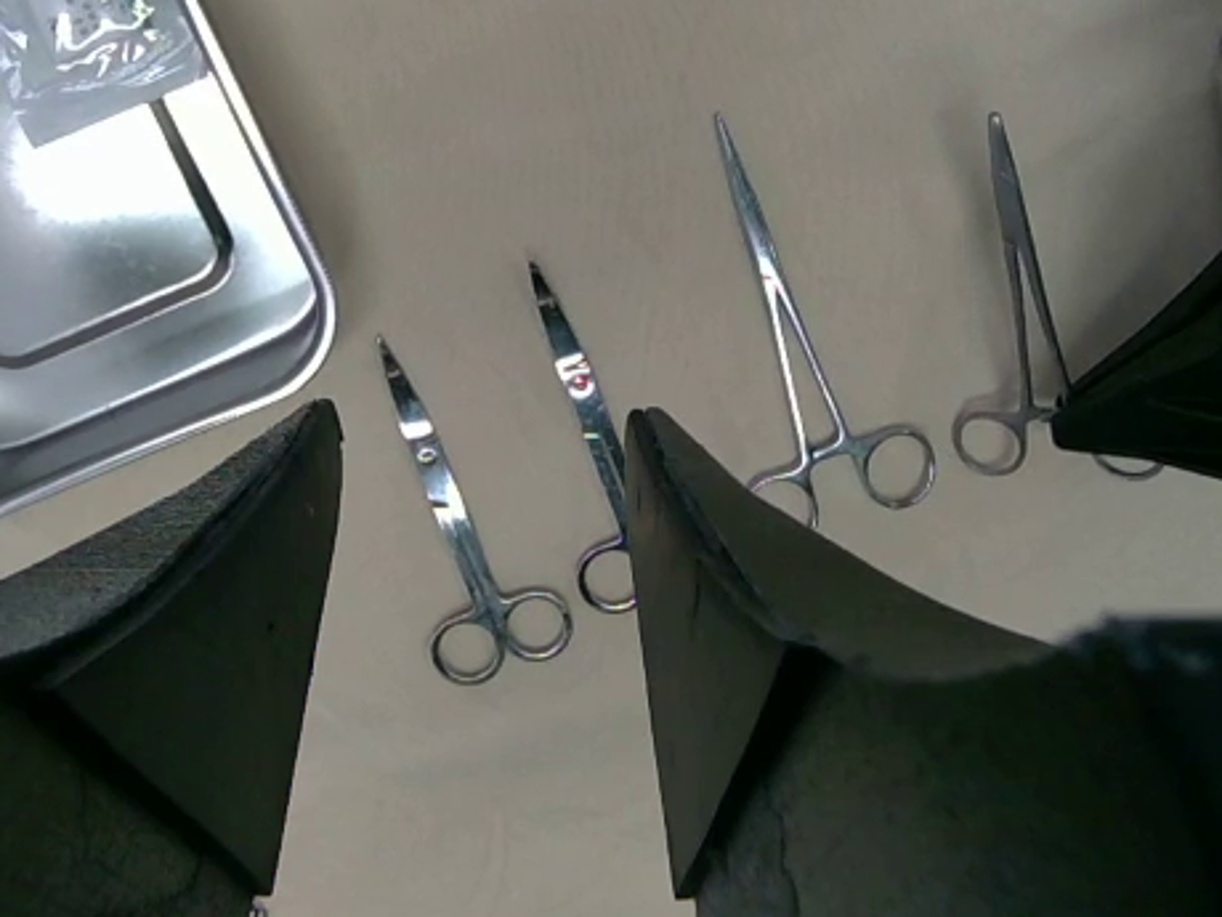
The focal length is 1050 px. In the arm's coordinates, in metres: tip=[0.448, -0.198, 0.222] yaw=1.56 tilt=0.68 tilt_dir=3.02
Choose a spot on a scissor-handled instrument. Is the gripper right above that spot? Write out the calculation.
Scissor-handled instrument: at (492, 607)
Spot straight below the gripper: (463, 231)
Error right in the picture ≈ 0.008 m
Error up in the picture ≈ -0.136 m
Picture right, in the arm's axes = (cos(yaw), sin(yaw)) = (cos(1.56), sin(1.56)) = (0.011, 1.000)
Picture up, in the arm's axes = (-sin(yaw), cos(yaw)) = (-1.000, 0.011)
Move = error right * picture right + error up * picture up = 0.008 * (0.011, 1.000) + (-0.136) * (-1.000, 0.011) = (0.136, 0.007) m
New position = tip + move = (0.448, -0.198) + (0.136, 0.007) = (0.584, -0.191) m
Length of the move = sqrt(0.136^2 + 0.007^2) = 0.136 m
Lined up (within 0.02 m)? 0.136 >= 0.02, so no
